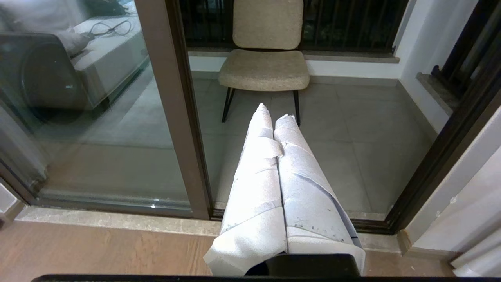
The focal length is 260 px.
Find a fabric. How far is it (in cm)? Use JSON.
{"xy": [255, 71], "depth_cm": 180.3}
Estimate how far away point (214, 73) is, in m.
2.415
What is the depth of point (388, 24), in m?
2.130
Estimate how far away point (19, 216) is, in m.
1.356
